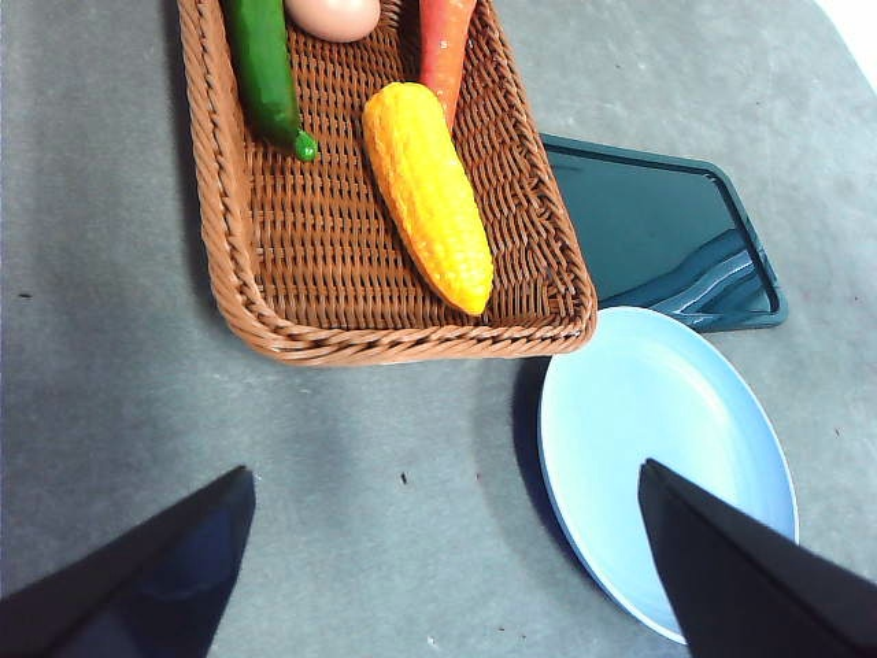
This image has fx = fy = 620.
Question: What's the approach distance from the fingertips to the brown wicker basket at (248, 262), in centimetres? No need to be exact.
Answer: 13

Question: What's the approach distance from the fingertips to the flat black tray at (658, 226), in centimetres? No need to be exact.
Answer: 40

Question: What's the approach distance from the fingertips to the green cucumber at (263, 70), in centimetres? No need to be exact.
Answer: 25

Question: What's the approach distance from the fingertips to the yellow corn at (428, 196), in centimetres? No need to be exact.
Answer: 23

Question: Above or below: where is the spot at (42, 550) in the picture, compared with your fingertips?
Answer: below

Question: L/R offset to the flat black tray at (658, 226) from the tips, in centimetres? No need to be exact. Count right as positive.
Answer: +17

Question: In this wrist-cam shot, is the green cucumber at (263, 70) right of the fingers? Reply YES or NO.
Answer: NO

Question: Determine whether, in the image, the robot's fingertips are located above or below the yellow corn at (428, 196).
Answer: below

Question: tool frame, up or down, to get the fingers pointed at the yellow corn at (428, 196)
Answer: up

